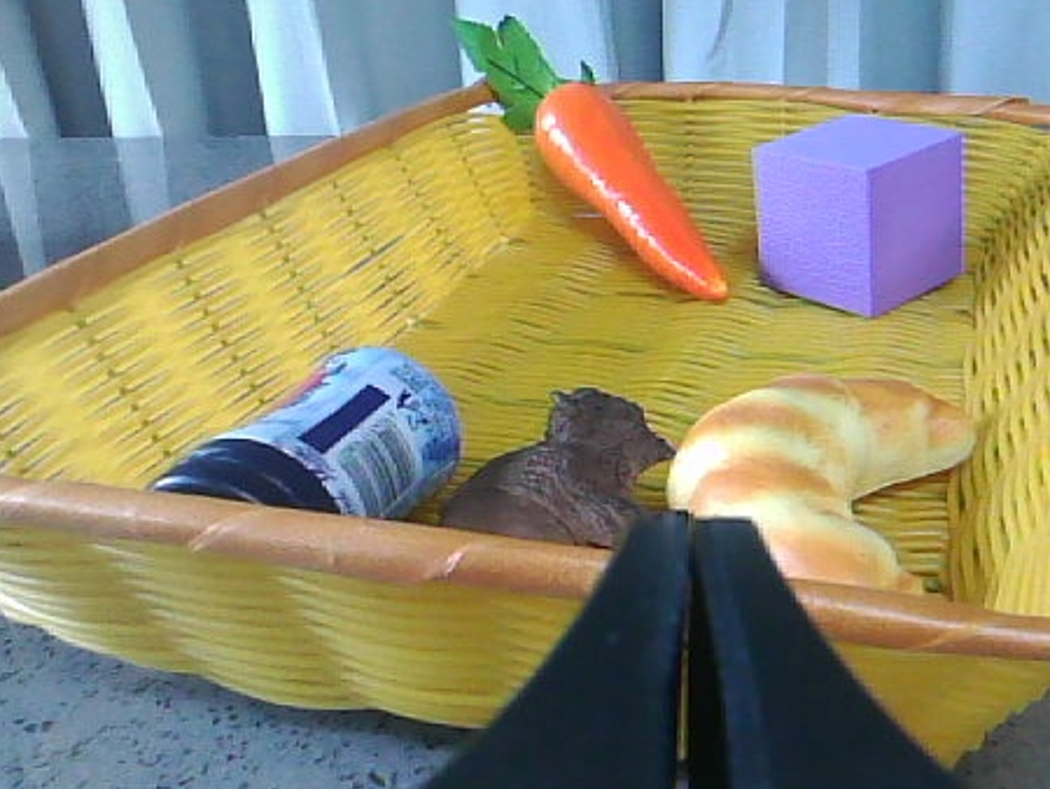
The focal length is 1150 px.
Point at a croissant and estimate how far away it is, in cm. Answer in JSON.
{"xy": [780, 458], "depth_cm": 28.7}
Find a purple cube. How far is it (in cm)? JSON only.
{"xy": [859, 190], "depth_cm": 42.3}
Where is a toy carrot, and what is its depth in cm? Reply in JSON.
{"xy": [593, 150], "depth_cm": 50.0}
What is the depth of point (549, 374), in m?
0.415
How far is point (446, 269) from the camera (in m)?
0.483
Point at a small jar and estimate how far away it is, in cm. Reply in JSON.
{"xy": [365, 440], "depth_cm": 28.5}
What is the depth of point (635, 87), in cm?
55.1
